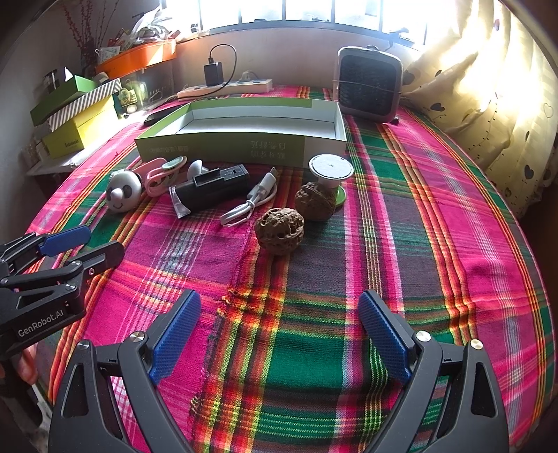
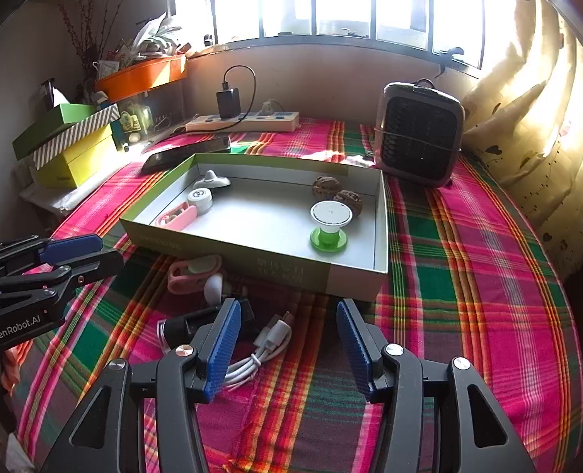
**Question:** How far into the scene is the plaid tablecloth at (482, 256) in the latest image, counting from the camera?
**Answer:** Approximately 7.6 inches

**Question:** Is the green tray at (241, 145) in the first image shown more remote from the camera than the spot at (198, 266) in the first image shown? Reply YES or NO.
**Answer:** YES

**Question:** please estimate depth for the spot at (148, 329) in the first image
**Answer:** Approximately 2.8 inches

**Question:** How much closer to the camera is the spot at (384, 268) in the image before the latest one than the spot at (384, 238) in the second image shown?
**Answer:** 1.7 inches

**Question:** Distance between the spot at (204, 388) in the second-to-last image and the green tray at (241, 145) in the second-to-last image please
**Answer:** Approximately 7.6 inches

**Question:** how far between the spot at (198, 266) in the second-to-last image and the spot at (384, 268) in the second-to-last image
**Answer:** Approximately 4.8 inches

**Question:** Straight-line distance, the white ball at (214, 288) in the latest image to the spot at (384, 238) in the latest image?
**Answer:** Approximately 5.0 inches

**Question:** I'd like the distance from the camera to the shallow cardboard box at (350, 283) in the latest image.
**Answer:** Approximately 6.1 inches

